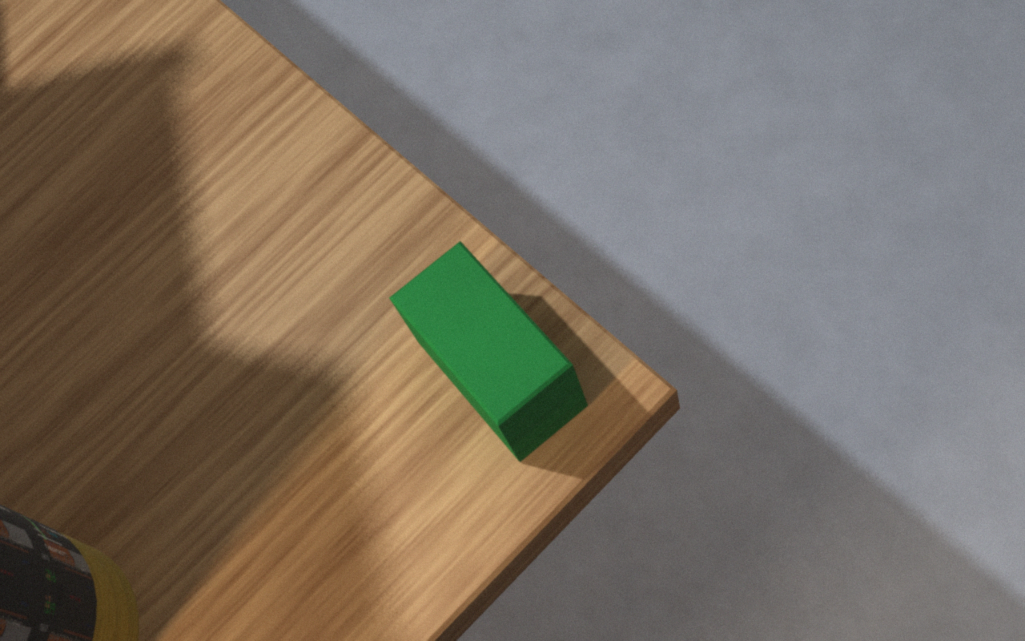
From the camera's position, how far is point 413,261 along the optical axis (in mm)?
608

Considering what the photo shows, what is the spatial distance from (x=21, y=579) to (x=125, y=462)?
0.125m

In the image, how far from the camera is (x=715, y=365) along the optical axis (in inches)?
57.31

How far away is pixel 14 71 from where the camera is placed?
694mm

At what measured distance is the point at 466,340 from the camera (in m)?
0.527

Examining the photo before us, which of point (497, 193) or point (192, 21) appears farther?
point (497, 193)

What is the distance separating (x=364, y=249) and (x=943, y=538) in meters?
0.932

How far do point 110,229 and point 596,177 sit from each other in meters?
0.987

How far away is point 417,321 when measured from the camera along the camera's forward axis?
53.4 centimetres

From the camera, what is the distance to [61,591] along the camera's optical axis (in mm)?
500

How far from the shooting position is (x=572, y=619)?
137.5cm

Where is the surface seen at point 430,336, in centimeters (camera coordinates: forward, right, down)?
(53.0, -3.4, 0.7)

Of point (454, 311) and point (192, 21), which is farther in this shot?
point (192, 21)

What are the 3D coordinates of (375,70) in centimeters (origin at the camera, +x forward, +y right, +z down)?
(169.0, -18.0, -32.9)

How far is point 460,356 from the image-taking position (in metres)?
0.525

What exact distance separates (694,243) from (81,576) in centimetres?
108.8

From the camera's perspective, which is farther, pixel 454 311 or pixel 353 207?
pixel 353 207
